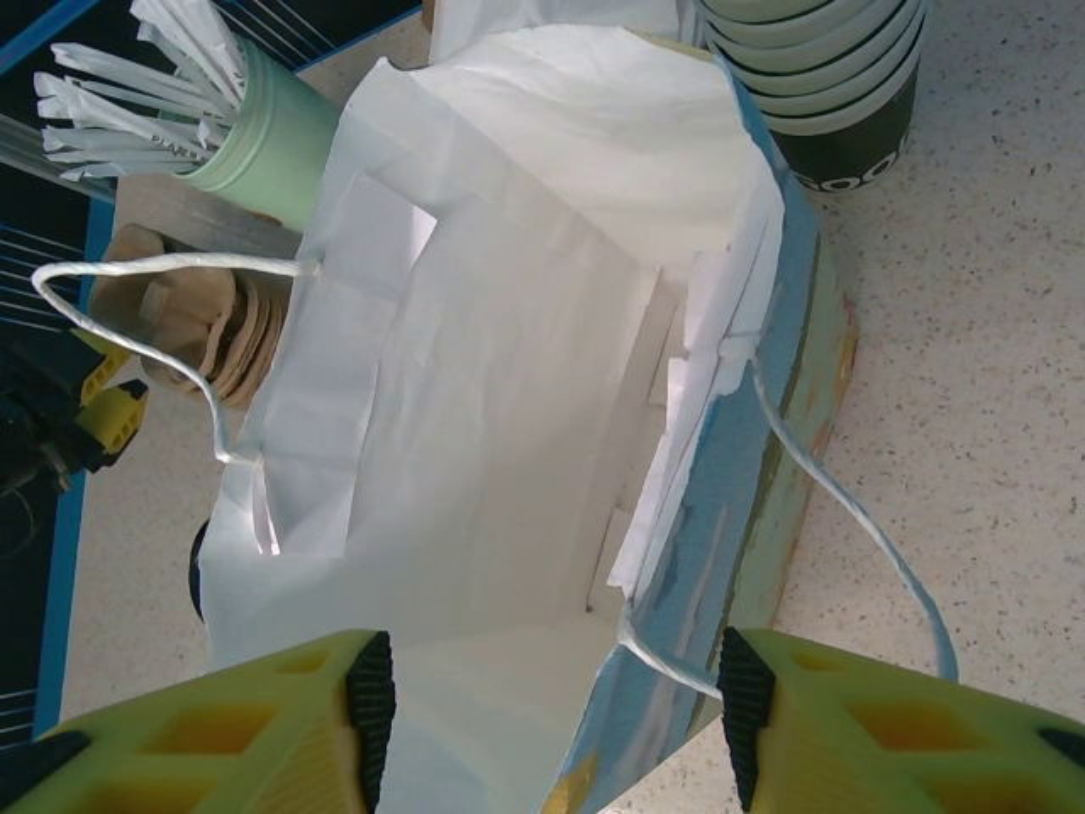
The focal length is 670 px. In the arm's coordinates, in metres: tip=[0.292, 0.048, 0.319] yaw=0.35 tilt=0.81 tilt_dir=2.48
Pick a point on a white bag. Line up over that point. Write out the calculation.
White bag: at (509, 340)
Where the gripper would land: (660, 628)
Offset right in the picture ≈ -0.110 m
Offset up in the picture ≈ 0.109 m
Picture right, in the arm's axes = (cos(yaw), sin(yaw)) = (cos(0.35), sin(0.35)) = (0.939, 0.343)
Picture up, in the arm's axes = (-sin(yaw), cos(yaw)) = (-0.343, 0.939)
Move = offset right × picture right + offset up × picture up = -0.110 × (0.939, 0.343) + 0.109 × (-0.343, 0.939) = (-0.141, 0.065) m
Goal = tip + move = (0.292, 0.048) + (-0.141, 0.065) = (0.151, 0.113) m
Length of the move = √((-0.141)² + 0.065²) = 0.155 m
Lined up before the move (within 0.02 m)? 0.155 ≥ 0.02, so no
